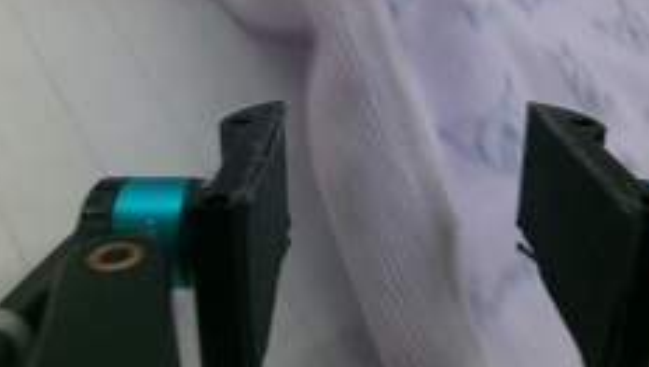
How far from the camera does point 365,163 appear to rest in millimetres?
101

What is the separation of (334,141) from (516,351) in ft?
0.181

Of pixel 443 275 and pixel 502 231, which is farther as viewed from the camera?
pixel 502 231

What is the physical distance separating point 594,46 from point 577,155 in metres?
0.143

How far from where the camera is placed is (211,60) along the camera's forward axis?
15.4cm

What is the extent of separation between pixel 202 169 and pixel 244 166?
0.198 ft

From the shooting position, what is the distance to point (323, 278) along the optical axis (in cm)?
13.3

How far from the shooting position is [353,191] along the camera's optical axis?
0.101m

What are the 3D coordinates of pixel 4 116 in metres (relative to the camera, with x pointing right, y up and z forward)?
(-0.067, 0.014, 0.128)

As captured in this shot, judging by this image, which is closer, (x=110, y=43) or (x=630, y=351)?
(x=630, y=351)

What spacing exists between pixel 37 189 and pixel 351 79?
0.066 metres

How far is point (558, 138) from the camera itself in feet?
0.287

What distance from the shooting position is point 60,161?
12.7cm

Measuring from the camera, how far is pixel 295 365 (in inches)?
4.79

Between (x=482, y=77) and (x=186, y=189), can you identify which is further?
(x=482, y=77)

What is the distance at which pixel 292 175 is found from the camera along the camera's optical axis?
0.134m

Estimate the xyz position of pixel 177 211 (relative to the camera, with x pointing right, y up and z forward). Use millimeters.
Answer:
(-18, -3, 77)

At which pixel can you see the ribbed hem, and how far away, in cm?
[390,166], 9.9 cm
